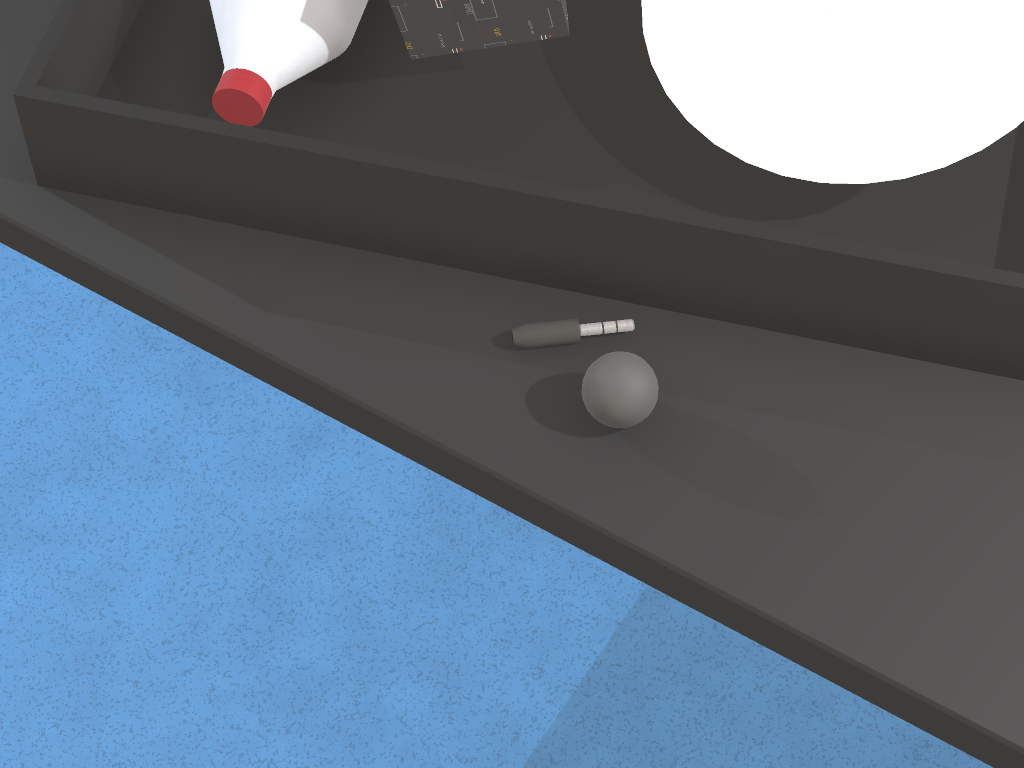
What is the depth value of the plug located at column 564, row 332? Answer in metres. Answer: From the lens, the plug located at column 564, row 332 is about 1.18 meters away.
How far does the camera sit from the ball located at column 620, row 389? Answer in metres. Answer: The camera is separated from the ball located at column 620, row 389 by 1.13 meters.
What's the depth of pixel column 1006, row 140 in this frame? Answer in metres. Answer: The camera sees pixel column 1006, row 140 at a depth of 1.27 meters.
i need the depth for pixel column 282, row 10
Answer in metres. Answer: Seen from the camera, pixel column 282, row 10 lies at a depth of 1.24 meters.
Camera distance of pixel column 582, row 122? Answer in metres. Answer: The camera is separated from pixel column 582, row 122 by 1.28 meters.
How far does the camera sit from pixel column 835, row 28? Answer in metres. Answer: Pixel column 835, row 28 appears at a camera distance of 1.24 meters.
